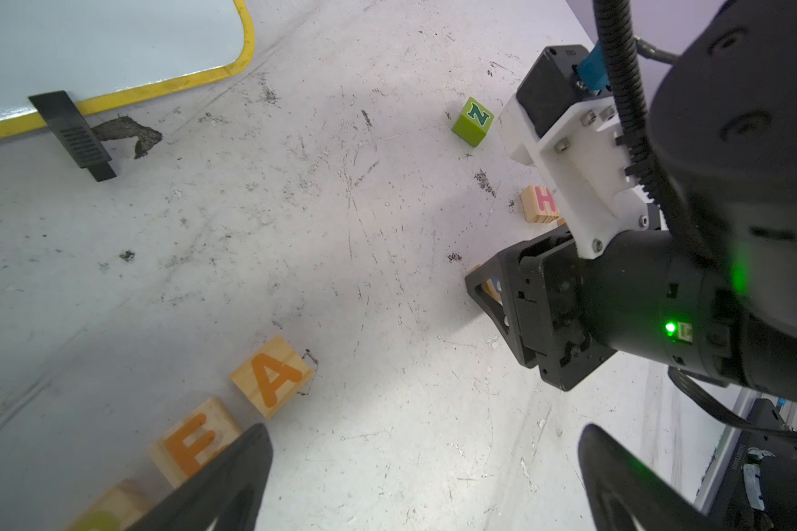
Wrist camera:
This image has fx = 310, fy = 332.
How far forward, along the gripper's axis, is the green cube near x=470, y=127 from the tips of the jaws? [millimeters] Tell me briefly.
248 mm ahead.
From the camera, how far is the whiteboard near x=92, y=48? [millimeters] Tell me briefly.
It's 150 mm away.
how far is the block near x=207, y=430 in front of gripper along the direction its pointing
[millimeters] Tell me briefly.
36 mm in the pointing direction.
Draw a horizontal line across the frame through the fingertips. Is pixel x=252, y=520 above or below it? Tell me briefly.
Pixel x=252, y=520 appears below the fingertips in the frame.
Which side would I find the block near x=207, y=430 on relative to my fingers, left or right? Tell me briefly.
Left, judging by the image.
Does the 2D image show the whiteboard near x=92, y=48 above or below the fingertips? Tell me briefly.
In the 2D image, the whiteboard near x=92, y=48 is above the fingertips.
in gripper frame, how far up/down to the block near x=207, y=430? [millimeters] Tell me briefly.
Move 43 mm down.
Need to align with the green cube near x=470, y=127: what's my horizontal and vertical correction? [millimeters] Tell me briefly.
Jog 39 mm right and 69 mm up.
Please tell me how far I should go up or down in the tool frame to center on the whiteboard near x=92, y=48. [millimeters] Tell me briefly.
Shift 111 mm up.
